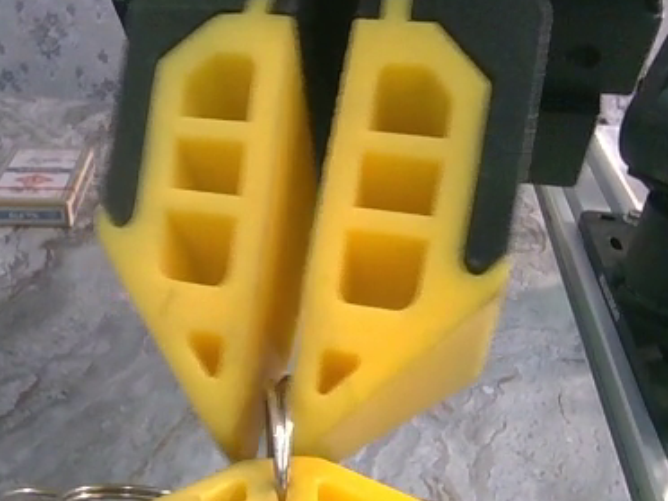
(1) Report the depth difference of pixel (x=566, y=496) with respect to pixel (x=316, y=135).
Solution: Around 0.175 metres deeper.
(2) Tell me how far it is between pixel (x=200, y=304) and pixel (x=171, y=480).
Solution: Looks like 0.216 metres.
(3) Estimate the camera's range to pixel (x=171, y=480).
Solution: Its depth is about 0.287 metres.
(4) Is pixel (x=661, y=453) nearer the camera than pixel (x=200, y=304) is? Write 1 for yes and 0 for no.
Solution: 0
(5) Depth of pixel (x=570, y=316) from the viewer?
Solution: I'd estimate 0.413 metres.
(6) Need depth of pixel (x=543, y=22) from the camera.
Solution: Maybe 0.097 metres.
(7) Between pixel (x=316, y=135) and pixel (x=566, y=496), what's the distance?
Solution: Estimated: 0.235 metres.
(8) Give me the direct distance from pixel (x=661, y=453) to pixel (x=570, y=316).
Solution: It comes to 0.099 metres.
